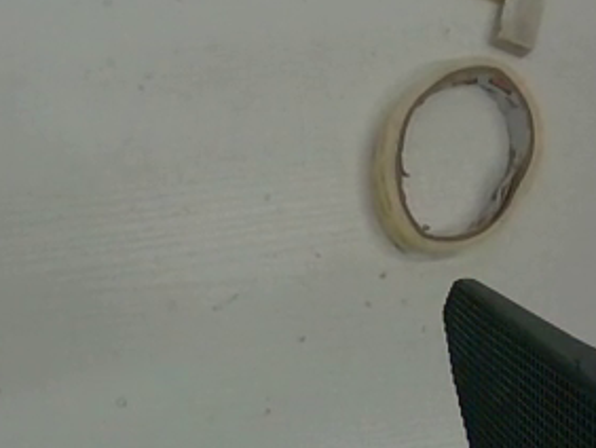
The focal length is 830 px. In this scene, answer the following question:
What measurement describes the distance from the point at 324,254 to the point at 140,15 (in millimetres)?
144

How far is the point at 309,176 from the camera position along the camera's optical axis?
1.301ft

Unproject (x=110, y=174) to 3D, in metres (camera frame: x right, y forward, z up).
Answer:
(-0.086, 0.371, 0.023)

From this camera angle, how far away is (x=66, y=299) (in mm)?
356

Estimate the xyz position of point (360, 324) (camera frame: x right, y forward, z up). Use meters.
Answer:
(0.028, 0.391, -0.047)

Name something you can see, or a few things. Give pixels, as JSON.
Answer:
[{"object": "tan rubber band", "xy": [459, 155]}]

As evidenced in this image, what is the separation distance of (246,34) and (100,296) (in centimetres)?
14.5

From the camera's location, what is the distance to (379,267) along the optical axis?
398 millimetres

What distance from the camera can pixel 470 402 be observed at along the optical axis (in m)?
0.140

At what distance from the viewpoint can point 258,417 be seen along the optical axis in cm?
37.0

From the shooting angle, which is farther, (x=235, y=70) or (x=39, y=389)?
(x=235, y=70)

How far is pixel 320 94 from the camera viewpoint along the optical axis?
0.406 meters

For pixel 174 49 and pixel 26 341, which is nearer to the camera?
pixel 26 341

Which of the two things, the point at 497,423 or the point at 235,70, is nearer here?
the point at 497,423

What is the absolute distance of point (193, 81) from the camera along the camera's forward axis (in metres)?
0.389

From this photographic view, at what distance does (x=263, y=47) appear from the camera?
0.402 m

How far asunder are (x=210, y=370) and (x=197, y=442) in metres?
0.031

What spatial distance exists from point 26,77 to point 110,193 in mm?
67
